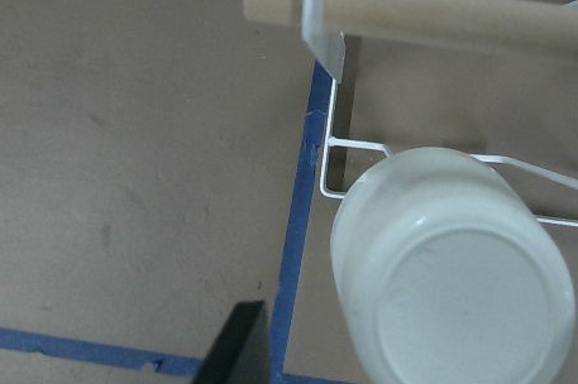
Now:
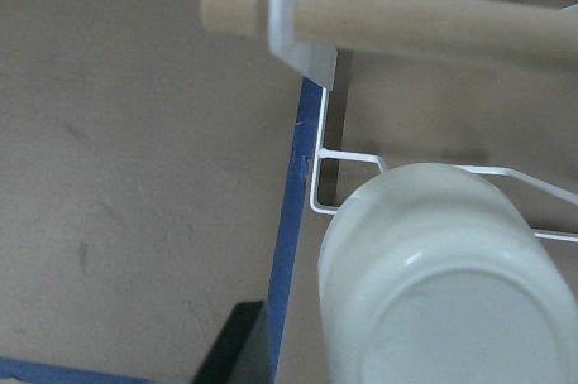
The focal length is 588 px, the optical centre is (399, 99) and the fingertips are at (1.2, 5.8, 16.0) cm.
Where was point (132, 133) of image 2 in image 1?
[152, 122]
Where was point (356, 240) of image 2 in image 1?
[369, 209]
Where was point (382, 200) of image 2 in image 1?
[392, 175]
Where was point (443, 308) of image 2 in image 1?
[448, 264]
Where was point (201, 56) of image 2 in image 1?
[217, 49]
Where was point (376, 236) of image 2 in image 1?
[388, 204]
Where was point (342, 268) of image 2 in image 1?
[357, 232]
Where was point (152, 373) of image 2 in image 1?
[170, 348]
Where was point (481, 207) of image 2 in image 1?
[481, 182]
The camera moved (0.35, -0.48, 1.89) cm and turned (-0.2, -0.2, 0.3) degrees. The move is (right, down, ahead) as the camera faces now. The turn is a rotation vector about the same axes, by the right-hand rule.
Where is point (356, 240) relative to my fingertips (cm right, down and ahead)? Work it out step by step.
Match in image 1: (369, 209)
Lens distortion: small
Corrected for the turn = (369, 209) rotated by (0.2, 0.2, -0.3) degrees = (372, 207)
Shift in y = 207 - 240 = -33 px
Pixels from centre = 207 - 99 = 108 px
Depth = (focal length * move down - pixels from centre * move ahead) / shift = (588 * (-0.48) - 108 * 1.89) / (-33) = (-282.24 - 204.12) / (-33) = -486.36 / (-33) = 14.7 cm
Right of the camera = (x - centre x) * depth / focal length = (356 - 399) * 14.7 / 588 = -1.1 cm
Down from the camera = (y - centre y) * depth / focal length = (240 - 99) * 14.7 / 588 = 3.5 cm
From the fingertips = (right, down, depth) - fingertips = (-1.1, 3.5, 14.7) - (1.2, 5.8, 16.0) = (-2.3, -2.3, -1.3) cm
If I closed now, would that point be between the fingertips? no
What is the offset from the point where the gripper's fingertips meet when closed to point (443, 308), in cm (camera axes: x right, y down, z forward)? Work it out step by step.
Match in image 1: (448, 264)
Lens distortion: small
Corrected for the turn = (448, 264) rotated by (0.2, 0.2, -0.3) degrees = (451, 262)
Shift in y = 262 - 308 = -46 px
Pixels from centre = 262 - 99 = 163 px
Depth = (focal length * move down - pixels from centre * move ahead) / shift = (588 * (-0.48) - 163 * 1.89) / (-46) = (-282.24 - 308.07) / (-46) = -590.31 / (-46) = 12.8 cm
Right of the camera = (x - centre x) * depth / focal length = (443 - 399) * 12.8 / 588 = 1.0 cm
Down from the camera = (y - centre y) * depth / focal length = (308 - 99) * 12.8 / 588 = 4.5 cm
From the fingertips = (right, down, depth) - fingertips = (1.0, 4.5, 12.8) - (1.2, 5.8, 16.0) = (-0.2, -1.3, -3.2) cm
If I closed now, would that point be between the fingertips? maybe
